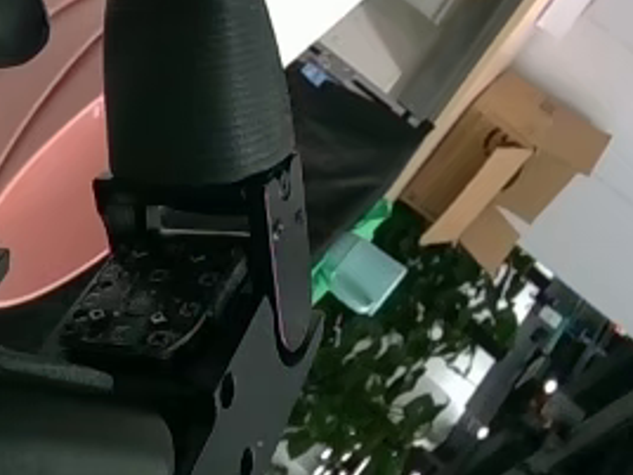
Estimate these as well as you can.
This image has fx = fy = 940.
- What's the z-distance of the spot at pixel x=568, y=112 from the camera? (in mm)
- I'd estimate 2264 millimetres.
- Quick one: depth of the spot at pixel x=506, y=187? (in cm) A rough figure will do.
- The depth is 234 centimetres.
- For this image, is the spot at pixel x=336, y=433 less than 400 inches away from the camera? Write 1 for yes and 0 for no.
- 1
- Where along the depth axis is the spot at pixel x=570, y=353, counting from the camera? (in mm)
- Maybe 5050 millimetres.
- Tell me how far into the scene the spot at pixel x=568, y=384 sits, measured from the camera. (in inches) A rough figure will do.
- About 201 inches.
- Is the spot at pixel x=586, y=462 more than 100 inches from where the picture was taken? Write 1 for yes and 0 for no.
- 1
